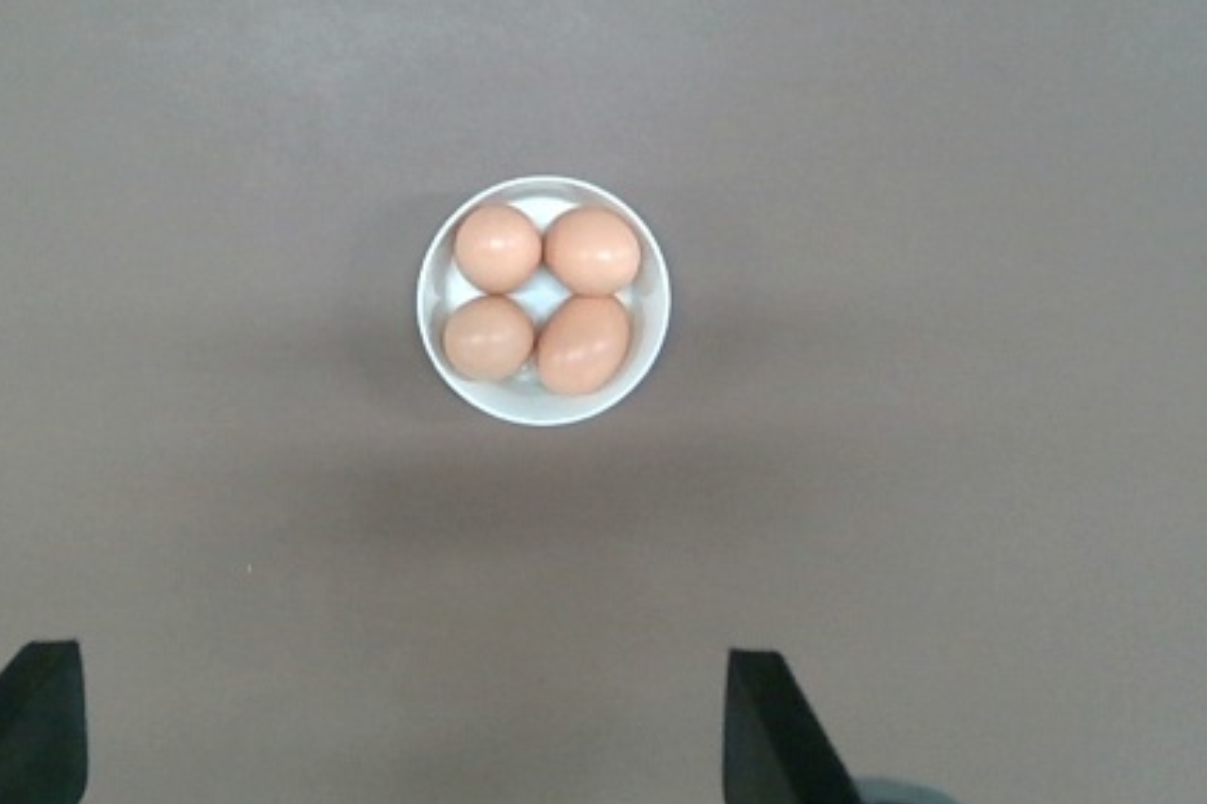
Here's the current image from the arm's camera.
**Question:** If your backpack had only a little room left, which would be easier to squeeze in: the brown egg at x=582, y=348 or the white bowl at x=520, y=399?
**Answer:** the brown egg

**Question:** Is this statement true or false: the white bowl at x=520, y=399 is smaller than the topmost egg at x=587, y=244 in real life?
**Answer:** false

